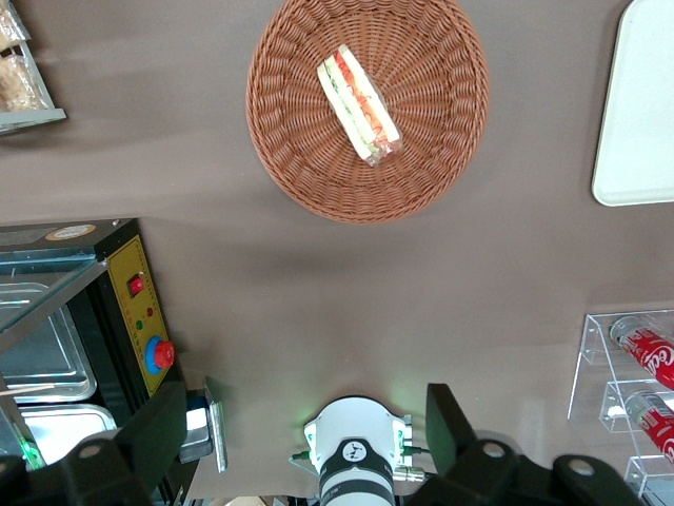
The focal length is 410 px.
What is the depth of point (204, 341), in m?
0.70
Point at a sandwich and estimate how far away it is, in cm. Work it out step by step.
Position in the image: (358, 100)
Edge pixels: (337, 116), (379, 93)
Size in pixels = √((379 - 337)² + (116 - 93)²) = 48 px
Physical size ≈ 5.2 cm
Depth = focal length · physical size / size in pixels = 410 · 5.2 / 48 = 44.4 cm
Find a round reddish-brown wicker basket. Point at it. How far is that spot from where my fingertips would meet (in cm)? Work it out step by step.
Where the fingertips would meet: pixel (309, 389), depth ≈ 16.3 cm
Round reddish-brown wicker basket: pixel (296, 158), depth ≈ 55.6 cm
Ahead = object depth - fingertip depth = 55.6 - 16.3 = 39.3 cm
Right of the fingertips ≈ -4.7 cm
Down from the fingertips ≈ -18.8 cm
Distance = √(ahead² + right² + down²) = √(39.3² + (-4.7)² + (-18.8)²) = 43.8 cm
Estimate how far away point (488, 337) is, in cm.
69.4
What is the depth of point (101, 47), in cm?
52.4
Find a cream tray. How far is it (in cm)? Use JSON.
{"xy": [636, 116], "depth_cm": 54.5}
